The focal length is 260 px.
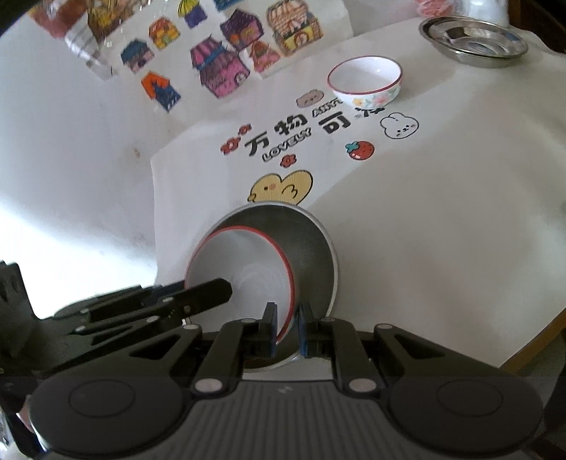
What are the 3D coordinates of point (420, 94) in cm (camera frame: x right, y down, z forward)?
(15.9, -18.1, 24.5)

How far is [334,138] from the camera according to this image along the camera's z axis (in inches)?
10.61

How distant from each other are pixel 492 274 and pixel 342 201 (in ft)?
0.485

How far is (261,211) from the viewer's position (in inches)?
7.06

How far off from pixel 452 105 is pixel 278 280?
269mm

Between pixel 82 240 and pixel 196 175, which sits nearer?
pixel 196 175

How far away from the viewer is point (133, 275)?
2.354ft

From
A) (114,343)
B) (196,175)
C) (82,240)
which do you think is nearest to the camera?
(114,343)

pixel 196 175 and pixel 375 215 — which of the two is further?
pixel 196 175

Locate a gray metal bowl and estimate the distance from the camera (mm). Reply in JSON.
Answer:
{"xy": [311, 248], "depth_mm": 161}

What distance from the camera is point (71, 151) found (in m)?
0.346

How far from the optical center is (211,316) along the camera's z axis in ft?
0.579

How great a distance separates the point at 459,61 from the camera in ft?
0.769

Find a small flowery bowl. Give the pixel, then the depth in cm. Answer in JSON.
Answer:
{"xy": [366, 83], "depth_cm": 27.1}

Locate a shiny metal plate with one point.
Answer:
(474, 39)

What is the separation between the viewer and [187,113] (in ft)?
1.304

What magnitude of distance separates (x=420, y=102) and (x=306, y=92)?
160mm

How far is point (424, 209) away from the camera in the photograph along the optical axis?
0.199 meters

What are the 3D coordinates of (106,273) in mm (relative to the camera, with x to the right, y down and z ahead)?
(-550, 85, 662)

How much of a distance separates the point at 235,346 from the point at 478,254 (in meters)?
0.190
